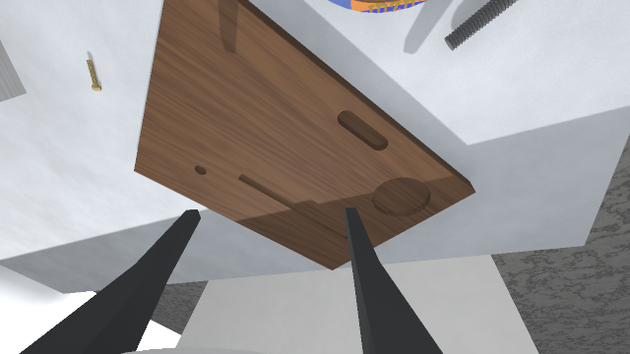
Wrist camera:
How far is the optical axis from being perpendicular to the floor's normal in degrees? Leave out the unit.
49
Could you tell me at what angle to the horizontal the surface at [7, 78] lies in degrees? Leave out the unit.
90
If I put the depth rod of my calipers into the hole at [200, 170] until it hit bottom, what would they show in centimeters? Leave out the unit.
0.4
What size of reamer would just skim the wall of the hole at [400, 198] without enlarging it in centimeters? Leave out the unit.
4.3
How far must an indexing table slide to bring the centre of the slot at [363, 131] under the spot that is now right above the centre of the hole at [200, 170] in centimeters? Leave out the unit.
13.3
